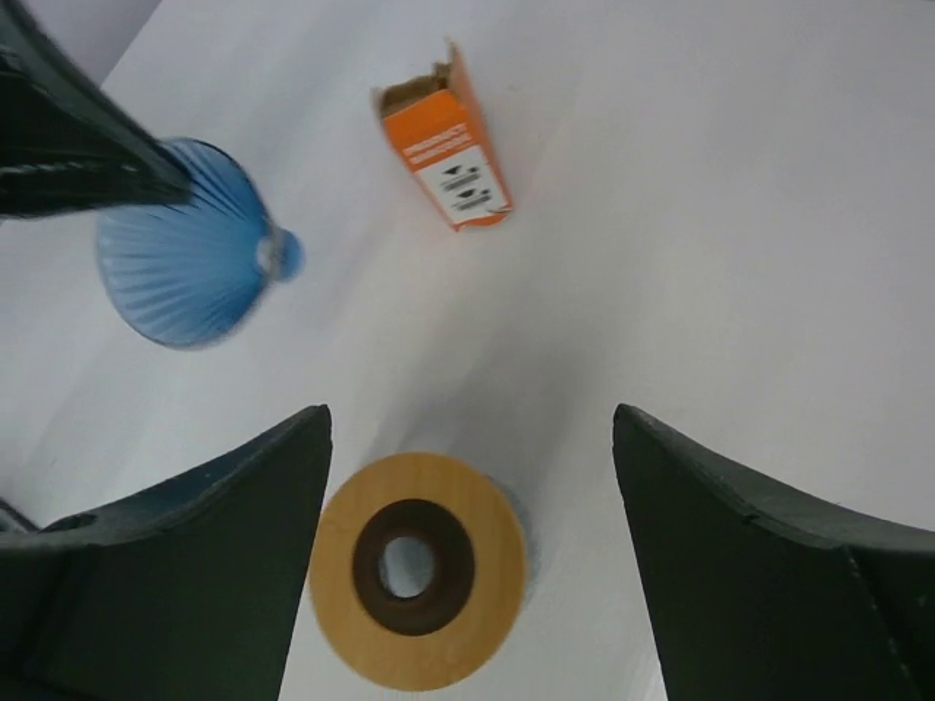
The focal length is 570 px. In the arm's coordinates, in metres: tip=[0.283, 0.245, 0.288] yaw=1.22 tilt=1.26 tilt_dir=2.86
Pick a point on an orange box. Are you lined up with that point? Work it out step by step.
Orange box: at (430, 116)
Where the gripper would land, going straight down: (561, 513)
Error right in the image: about -0.053 m
Error up in the image: about 0.221 m
Image right, in the arm's axes = (cos(yaw), sin(yaw)) = (cos(1.22), sin(1.22)) = (0.344, 0.939)
Image up, in the arm's axes = (-sin(yaw), cos(yaw)) = (-0.939, 0.344)
Move = error right * image right + error up * image up = -0.053 * (0.344, 0.939) + 0.221 * (-0.939, 0.344) = (-0.226, 0.026) m
Target = tip + move = (0.283, 0.245) + (-0.226, 0.026) = (0.057, 0.271) m
Distance to move = sqrt((-0.226)^2 + 0.026^2) = 0.227 m
Lined up (within 0.02 m)? 0.227 >= 0.02, so no
